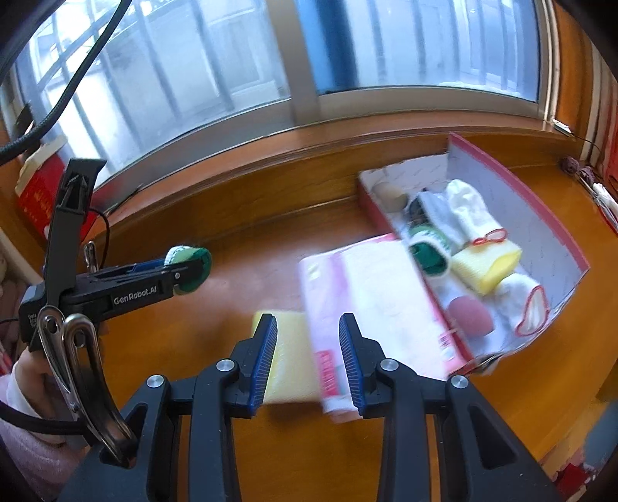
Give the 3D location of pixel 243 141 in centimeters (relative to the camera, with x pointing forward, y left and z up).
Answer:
(38.1, 12.0, 21.3)

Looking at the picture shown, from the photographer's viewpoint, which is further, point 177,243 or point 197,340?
point 177,243

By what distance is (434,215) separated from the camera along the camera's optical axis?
0.243 metres

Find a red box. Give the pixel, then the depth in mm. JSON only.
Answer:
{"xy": [376, 210], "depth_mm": 257}

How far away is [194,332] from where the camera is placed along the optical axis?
24.6 centimetres

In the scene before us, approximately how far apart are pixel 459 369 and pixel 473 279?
10.4cm

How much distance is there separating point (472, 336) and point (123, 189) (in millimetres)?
632

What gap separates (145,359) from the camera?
0.754 feet

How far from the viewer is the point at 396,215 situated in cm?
29.9

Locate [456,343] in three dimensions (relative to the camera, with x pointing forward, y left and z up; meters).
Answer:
(0.139, -0.104, -0.060)

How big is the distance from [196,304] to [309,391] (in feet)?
0.605

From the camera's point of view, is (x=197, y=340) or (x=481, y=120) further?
(x=481, y=120)

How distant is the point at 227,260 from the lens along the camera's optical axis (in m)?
0.311

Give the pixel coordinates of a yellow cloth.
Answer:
[287,358]

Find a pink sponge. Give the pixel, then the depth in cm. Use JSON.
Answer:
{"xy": [471, 313], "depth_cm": 16.8}

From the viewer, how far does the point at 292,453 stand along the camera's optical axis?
150 mm

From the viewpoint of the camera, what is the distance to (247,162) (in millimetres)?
296

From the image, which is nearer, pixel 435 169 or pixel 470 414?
pixel 470 414

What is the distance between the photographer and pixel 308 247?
29.8 cm

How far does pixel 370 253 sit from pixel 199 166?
1.017 ft
